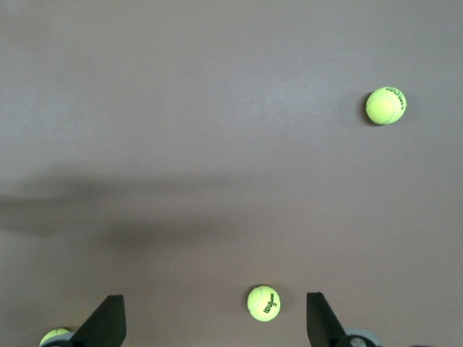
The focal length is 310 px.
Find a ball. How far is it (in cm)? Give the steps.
Pixel: (386, 104)
Edges: (373, 92), (398, 118)
Apparent size = sqrt((398 - 373)^2 + (118 - 92)^2) = 36 px
Actual size: about 6.4 cm
Distance = focal length * actual size / apparent size = 310 * 6.4 / 36 = 55.1 cm
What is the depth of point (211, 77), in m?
0.591
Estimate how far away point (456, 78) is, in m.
0.578
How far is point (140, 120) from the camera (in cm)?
60.9
